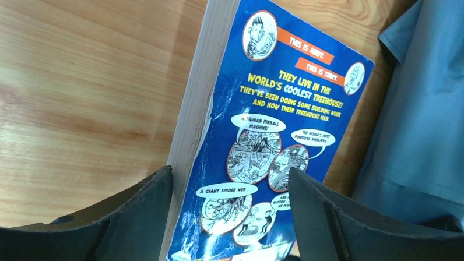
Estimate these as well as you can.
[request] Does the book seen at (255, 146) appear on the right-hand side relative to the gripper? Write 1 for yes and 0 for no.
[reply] 1
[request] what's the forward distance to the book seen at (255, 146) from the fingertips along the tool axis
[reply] 1.3 cm
